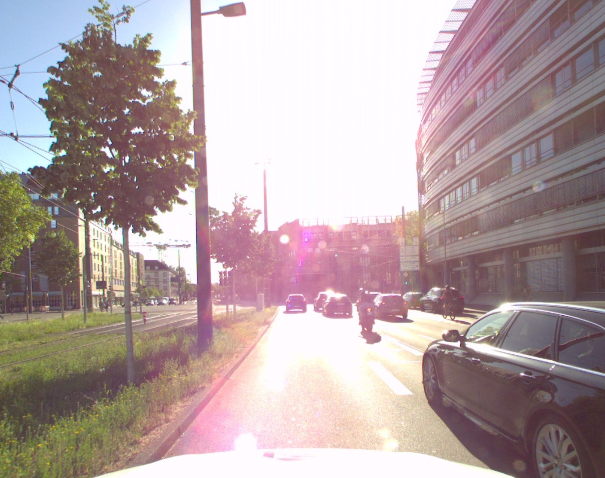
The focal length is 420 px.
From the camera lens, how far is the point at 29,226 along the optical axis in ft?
149

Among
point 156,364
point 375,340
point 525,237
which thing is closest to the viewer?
point 156,364

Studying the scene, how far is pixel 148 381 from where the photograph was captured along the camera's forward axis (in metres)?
6.65

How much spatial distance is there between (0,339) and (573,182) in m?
29.4

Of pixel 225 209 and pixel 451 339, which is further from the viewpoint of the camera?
pixel 225 209

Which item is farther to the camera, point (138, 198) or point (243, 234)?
point (243, 234)

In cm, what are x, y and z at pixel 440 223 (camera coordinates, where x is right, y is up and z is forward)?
(1369, 139, 4238)

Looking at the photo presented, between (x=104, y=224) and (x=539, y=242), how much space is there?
2874cm

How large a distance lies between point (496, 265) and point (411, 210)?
36860 mm

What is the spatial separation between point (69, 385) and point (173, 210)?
335 centimetres

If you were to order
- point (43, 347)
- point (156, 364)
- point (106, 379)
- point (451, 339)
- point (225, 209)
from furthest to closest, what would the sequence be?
point (225, 209) > point (43, 347) > point (156, 364) > point (106, 379) > point (451, 339)

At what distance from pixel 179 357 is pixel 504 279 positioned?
96.5 ft

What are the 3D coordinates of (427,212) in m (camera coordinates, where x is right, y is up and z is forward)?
(14.12, 2.79, 48.68)

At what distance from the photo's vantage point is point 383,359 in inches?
364

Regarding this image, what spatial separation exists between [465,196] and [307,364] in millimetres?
32628

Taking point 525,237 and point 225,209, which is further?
point 525,237

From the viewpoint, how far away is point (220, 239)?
56.5 ft

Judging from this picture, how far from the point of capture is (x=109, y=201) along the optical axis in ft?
21.4

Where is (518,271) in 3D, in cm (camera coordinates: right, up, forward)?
(1551, -244, 3051)

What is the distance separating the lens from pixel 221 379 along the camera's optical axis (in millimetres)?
6784

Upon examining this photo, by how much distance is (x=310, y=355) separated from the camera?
9.98 metres

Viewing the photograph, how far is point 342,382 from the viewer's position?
6839mm

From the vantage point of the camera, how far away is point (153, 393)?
549 centimetres
